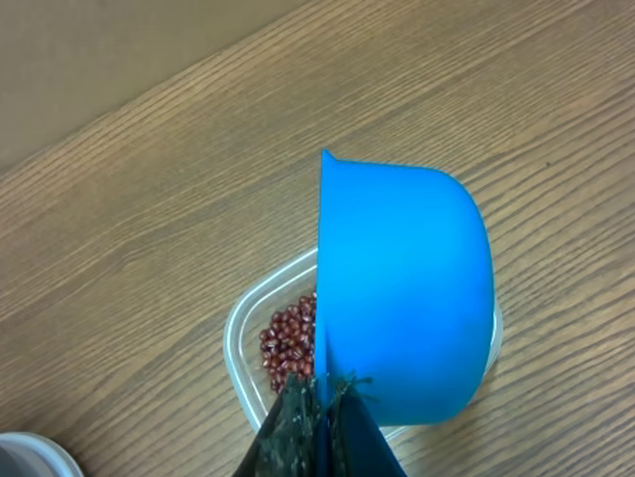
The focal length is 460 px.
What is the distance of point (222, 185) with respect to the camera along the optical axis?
16.14 inches

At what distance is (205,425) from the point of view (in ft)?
1.10

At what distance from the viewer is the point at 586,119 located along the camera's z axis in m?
0.36

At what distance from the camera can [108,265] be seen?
40.4 cm

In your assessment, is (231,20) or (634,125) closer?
(634,125)

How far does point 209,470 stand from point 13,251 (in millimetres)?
279

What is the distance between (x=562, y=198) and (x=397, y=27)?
0.742ft

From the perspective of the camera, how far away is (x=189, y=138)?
0.44m

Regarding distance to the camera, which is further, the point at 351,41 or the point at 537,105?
the point at 351,41

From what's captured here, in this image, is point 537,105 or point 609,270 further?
point 537,105

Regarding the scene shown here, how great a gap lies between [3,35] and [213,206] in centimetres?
21.5

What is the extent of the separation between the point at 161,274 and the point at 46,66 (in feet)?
0.70

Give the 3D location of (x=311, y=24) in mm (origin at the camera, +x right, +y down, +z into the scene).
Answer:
(-5, -216, 459)

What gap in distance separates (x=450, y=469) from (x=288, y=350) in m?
0.13

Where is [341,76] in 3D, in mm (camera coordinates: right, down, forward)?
(23, -152, 428)

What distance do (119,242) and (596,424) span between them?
39.5 centimetres

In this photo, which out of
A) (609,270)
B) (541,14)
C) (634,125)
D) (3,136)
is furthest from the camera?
(3,136)

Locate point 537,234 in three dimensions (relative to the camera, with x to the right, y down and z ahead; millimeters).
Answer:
(166, -3, 336)

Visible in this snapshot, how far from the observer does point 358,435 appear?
0.223ft

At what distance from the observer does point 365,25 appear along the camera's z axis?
0.45 metres

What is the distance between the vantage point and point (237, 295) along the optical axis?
1.210 feet

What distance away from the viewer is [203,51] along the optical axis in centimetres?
46.5

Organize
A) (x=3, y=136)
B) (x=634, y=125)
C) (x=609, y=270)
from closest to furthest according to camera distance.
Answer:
1. (x=609, y=270)
2. (x=634, y=125)
3. (x=3, y=136)
